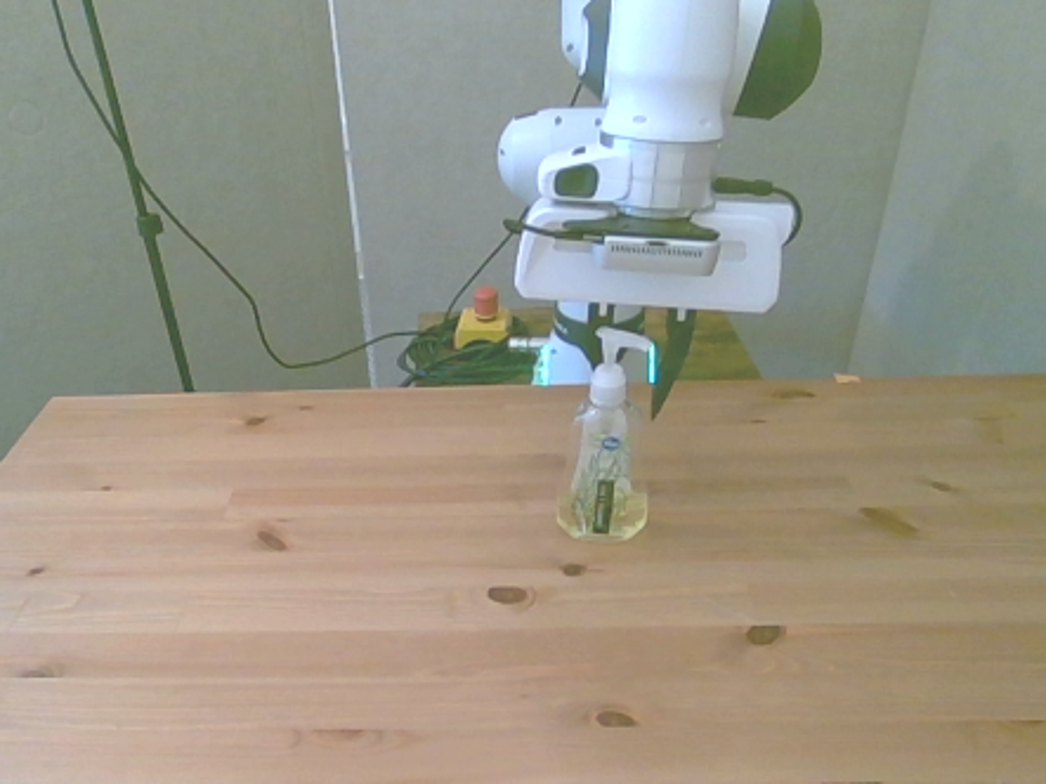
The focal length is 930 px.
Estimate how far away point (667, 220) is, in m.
0.666
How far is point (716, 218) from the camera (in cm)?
67.2
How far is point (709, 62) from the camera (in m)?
0.607
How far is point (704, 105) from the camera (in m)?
0.624
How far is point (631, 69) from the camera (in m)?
0.619
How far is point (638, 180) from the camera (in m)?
0.644
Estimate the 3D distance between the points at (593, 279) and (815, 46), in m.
0.235
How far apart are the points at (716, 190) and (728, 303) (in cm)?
8.4
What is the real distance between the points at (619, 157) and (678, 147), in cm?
4.1
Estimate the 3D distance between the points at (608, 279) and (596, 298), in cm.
1.7
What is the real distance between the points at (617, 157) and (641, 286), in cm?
10.1
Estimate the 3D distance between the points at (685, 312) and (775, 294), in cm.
6.6
